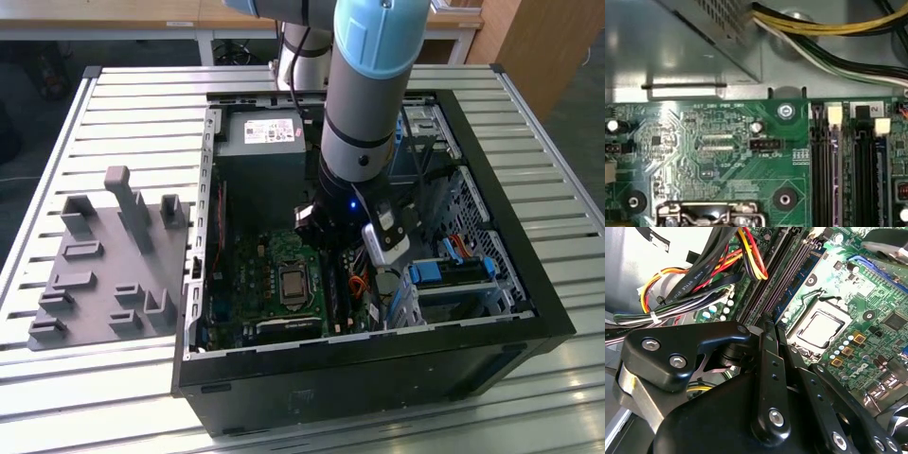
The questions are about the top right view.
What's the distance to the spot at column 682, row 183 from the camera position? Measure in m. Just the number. 0.205
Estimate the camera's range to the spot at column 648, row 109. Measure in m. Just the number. 0.210
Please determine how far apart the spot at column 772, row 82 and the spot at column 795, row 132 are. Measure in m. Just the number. 0.030
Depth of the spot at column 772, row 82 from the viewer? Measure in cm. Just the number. 21.0
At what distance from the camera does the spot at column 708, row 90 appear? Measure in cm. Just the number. 20.8
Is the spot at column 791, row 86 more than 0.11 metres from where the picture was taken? yes
